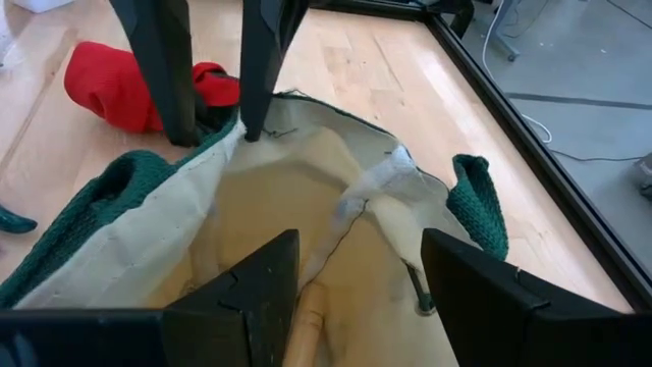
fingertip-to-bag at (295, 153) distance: 0.055 m
